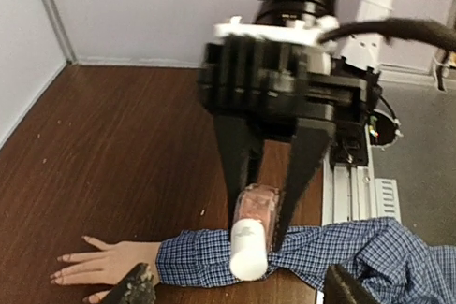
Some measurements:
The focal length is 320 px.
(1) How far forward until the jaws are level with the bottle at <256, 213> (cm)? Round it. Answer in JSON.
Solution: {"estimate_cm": 6}
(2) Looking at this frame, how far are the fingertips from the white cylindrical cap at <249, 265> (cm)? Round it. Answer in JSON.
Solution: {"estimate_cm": 3}
